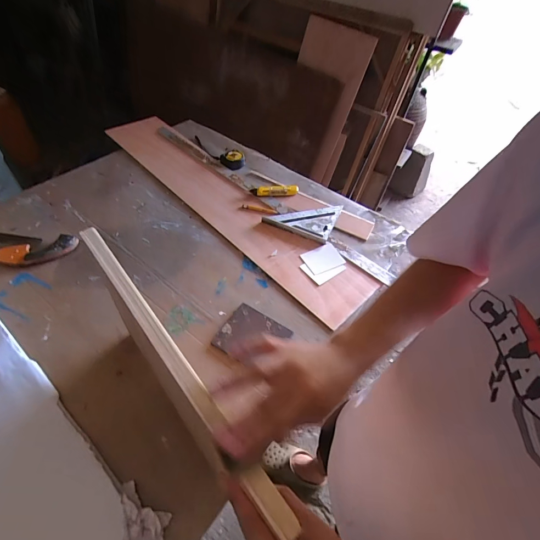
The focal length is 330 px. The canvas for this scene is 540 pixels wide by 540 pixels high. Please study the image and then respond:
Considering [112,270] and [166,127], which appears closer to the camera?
[112,270]

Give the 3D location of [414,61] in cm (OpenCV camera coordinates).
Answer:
(69.6, -101.0, 156.7)

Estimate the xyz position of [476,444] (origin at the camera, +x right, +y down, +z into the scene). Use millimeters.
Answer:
(165, 139, 267)

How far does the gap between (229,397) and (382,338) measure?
18.4cm

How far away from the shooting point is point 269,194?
955 millimetres

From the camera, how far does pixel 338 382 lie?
0.333 m

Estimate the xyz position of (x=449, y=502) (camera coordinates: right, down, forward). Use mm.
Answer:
(160, 207, 299)

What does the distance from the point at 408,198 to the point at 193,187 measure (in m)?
1.773

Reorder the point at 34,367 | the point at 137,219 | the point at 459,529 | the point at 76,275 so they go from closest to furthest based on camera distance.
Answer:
1. the point at 459,529
2. the point at 34,367
3. the point at 76,275
4. the point at 137,219

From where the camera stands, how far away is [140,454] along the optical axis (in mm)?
523

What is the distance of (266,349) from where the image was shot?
13.23 inches

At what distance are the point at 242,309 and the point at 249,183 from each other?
0.450 m

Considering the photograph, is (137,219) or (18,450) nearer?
(18,450)

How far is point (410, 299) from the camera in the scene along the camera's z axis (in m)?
0.387

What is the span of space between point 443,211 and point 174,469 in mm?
538

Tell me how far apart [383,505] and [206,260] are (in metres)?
0.579

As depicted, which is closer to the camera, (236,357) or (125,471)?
(125,471)

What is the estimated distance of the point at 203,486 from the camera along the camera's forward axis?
52.1cm

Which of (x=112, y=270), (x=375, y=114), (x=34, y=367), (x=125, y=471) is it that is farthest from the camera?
(x=375, y=114)

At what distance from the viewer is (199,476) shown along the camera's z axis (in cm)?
52.8

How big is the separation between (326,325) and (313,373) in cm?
38.8

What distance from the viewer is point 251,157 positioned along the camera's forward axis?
3.535ft

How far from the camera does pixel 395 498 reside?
38.3cm
